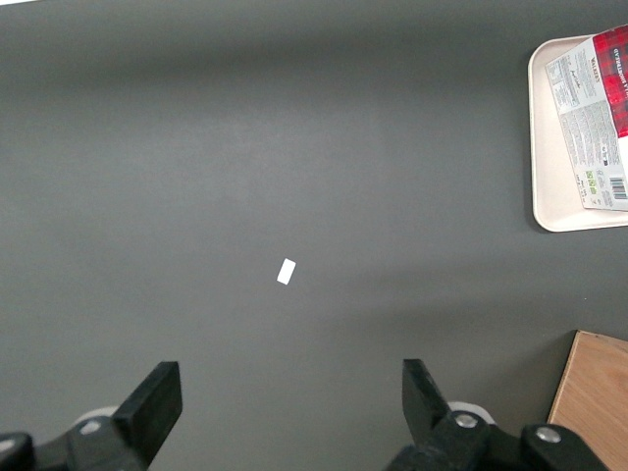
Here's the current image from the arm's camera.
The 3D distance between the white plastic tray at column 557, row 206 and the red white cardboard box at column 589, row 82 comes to 166 millimetres.
